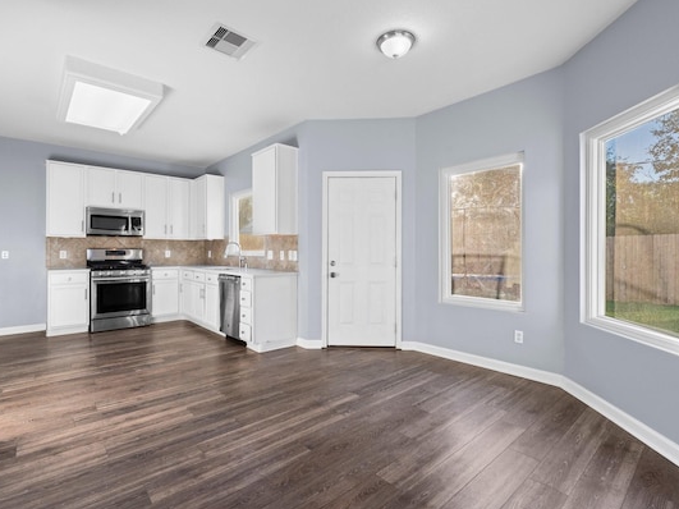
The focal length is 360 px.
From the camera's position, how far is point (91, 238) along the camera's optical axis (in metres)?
5.53

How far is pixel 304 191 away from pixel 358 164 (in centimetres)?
70

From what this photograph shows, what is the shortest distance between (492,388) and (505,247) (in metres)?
1.32

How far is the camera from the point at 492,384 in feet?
10.3

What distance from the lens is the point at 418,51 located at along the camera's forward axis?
9.47 ft

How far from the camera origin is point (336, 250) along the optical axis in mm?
4282

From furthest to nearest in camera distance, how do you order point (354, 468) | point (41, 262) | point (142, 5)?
point (41, 262), point (142, 5), point (354, 468)

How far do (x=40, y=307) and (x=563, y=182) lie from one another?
6.56 m

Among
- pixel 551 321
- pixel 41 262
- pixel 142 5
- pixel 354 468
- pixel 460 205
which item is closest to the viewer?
pixel 354 468

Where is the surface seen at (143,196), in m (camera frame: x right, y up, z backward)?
(-3.12, 0.93, -5.73)

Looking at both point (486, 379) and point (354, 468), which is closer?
point (354, 468)

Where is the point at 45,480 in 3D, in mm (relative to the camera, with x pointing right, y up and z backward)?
(-1468, -1124, -1777)

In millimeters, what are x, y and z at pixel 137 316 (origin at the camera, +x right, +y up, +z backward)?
(-3012, -920, -5343)

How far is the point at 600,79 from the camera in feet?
8.84

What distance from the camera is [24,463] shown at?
191 centimetres

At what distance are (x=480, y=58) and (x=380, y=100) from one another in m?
1.07

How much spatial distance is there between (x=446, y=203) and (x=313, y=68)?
1.92 meters

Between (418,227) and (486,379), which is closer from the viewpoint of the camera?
(486,379)

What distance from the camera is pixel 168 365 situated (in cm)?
361

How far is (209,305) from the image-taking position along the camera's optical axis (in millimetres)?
5071

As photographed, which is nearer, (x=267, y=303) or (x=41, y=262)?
(x=267, y=303)

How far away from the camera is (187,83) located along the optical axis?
11.0 ft

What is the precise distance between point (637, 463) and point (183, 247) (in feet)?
21.1
